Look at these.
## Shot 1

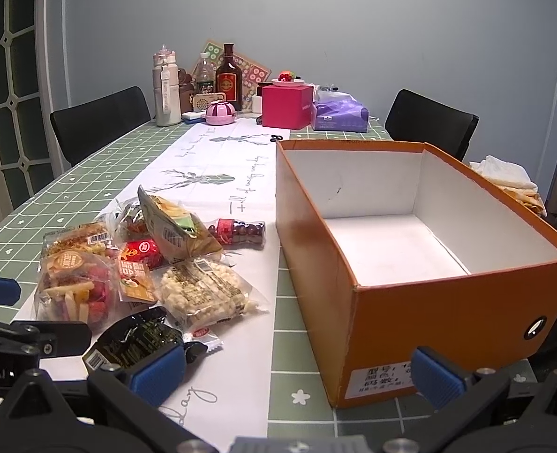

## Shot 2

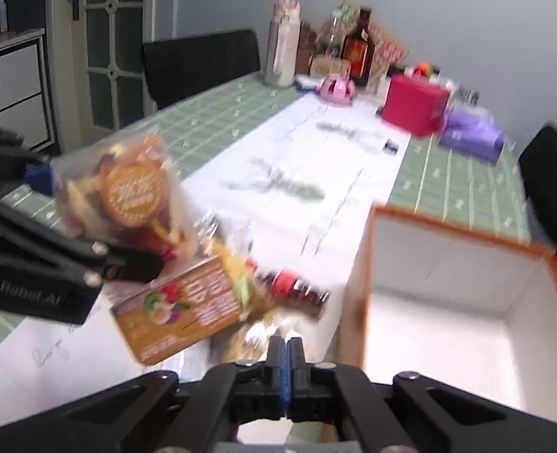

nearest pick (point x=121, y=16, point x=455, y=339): Point x=455, y=339.
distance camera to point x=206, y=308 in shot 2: 21 cm.
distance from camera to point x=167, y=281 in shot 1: 32 cm.
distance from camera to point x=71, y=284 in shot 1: 28 cm.
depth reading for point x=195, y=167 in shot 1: 68 cm.
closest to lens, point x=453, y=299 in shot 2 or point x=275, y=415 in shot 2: Point x=275, y=415 in shot 2.
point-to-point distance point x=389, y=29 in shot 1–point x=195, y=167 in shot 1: 87 cm.
